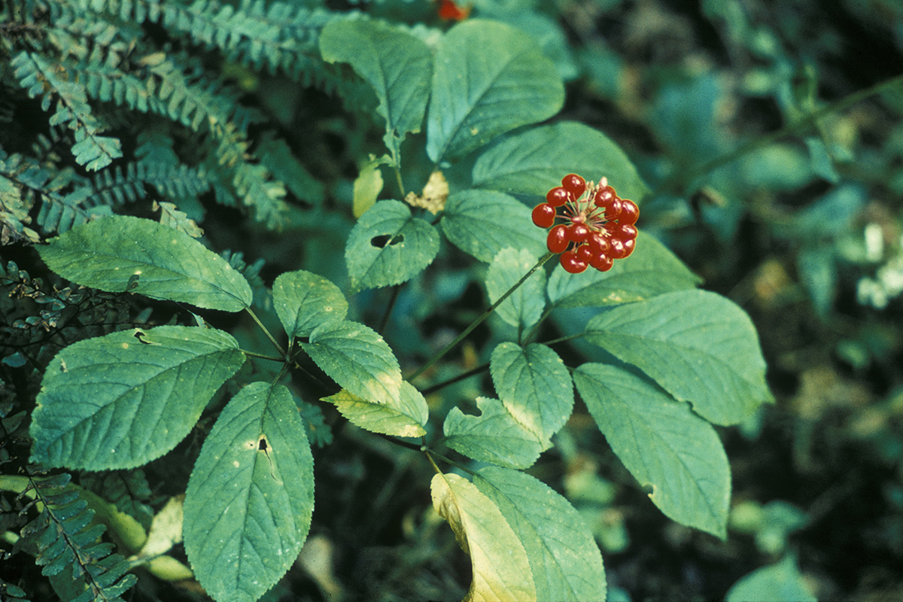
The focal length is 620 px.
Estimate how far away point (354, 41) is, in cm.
37.7
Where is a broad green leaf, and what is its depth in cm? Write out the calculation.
Pixel: (146, 262)
Edges: (40, 247), (249, 286)
Apparent span = √((249 − 40)² + (286 − 247)²) = 213 px
Actual span ≈ 10.0 cm
Distance from the camera = focal length × actual span ÷ apparent span = 620 × 10.0 ÷ 213 = 29.1 cm
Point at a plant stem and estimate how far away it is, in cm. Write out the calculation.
Pixel: (479, 317)
Edges: (407, 379), (551, 253)
Apparent span = √((551 − 407)² + (379 − 253)²) = 191 px
Actual span ≈ 10.2 cm
Distance from the camera = focal length × actual span ÷ apparent span = 620 × 10.2 ÷ 191 = 33.1 cm
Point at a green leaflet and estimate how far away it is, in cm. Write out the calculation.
Pixel: (127, 394)
Edges: (31, 448), (238, 344)
Apparent span = √((238 − 31)² + (448 − 344)²) = 232 px
Actual span ≈ 9.8 cm
Distance from the camera = focal length × actual span ÷ apparent span = 620 × 9.8 ÷ 232 = 26.2 cm
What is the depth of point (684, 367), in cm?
34.6
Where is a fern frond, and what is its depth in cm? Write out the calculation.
Pixel: (67, 108)
Edges: (21, 51), (110, 162)
Apparent span = √((110 − 21)² + (162 − 51)²) = 142 px
Actual span ≈ 7.7 cm
Distance from the camera = focal length × actual span ÷ apparent span = 620 × 7.7 ÷ 142 = 33.6 cm
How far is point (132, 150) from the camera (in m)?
0.386
